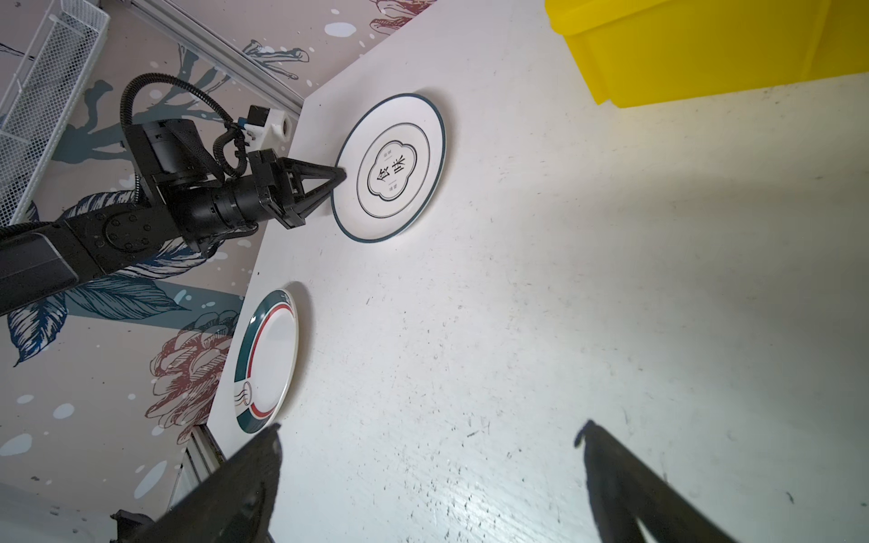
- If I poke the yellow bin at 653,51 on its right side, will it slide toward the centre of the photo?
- Yes
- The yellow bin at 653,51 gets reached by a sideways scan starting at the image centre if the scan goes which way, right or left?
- Right
